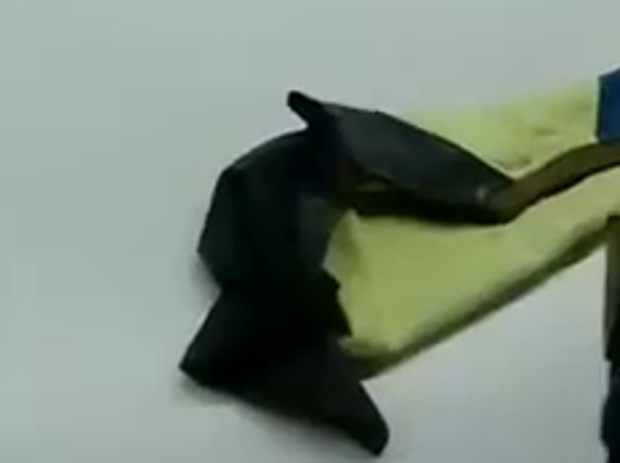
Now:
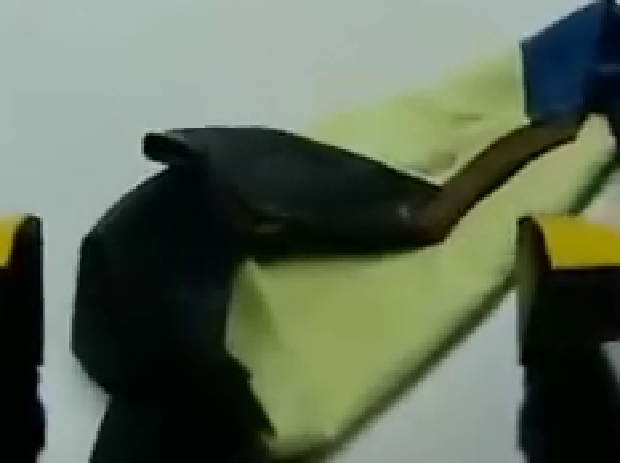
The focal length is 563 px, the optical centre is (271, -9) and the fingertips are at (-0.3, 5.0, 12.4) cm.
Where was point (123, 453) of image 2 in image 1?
[222, 337]
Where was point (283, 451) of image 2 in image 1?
[355, 352]
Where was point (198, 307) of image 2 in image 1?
[311, 231]
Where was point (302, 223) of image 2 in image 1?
[399, 188]
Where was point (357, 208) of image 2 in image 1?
[444, 185]
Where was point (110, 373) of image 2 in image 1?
[227, 271]
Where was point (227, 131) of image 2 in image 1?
[349, 110]
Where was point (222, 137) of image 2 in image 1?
[345, 113]
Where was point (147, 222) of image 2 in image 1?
[284, 162]
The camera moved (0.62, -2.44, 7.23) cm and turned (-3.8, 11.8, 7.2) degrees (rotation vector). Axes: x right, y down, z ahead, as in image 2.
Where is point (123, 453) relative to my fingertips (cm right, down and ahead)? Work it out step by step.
Same point in image 1: (222, 337)
Lens distortion: too large to triangulate
Depth by eye ≈ 14.1 cm
Right of the camera ≈ -5.2 cm
Down from the camera ≈ 16.1 cm
From the fingertips = (right, down, depth) − fingertips = (-5.2, 16.1, 14.1) − (-0.3, 5.0, 12.4) = (-4.9, 11.1, 1.7) cm
Between the fingers? no
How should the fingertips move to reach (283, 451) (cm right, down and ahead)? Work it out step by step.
Same point in image 1: (355, 352)
Lens distortion: too large to triangulate
Depth by eye ≈ 15.3 cm
Right of the camera ≈ 0.4 cm
Down from the camera ≈ 16.6 cm
From the fingertips = (right, down, depth) − fingertips = (0.4, 16.6, 15.3) − (-0.3, 5.0, 12.4) = (0.7, 11.6, 2.9) cm
Between the fingers? no
